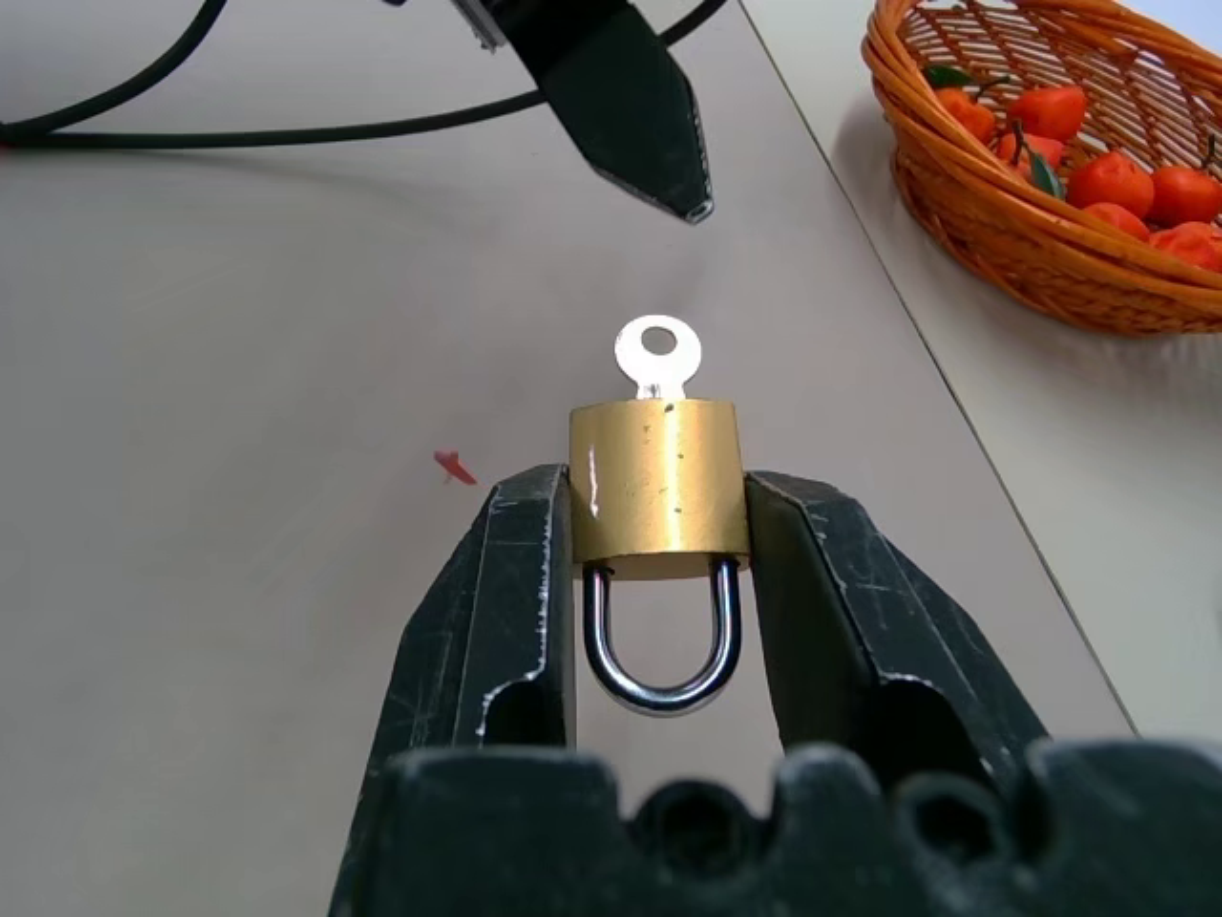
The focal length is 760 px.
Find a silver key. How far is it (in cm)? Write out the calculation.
Pixel: (655, 354)
Edge pixels: (615, 357), (701, 357)
Span in the image = 701 − 615 = 86 px
Physical span ≈ 1.3 cm
Distance from the camera = focal length × physical span / span in the image = 760 × 1.3 / 86 = 11.5 cm
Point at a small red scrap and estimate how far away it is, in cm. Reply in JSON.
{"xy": [455, 465], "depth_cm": 23.6}
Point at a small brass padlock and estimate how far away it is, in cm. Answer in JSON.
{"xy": [659, 488], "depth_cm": 9.9}
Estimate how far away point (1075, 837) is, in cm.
5.0
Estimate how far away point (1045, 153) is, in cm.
38.3
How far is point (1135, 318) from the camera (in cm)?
35.6
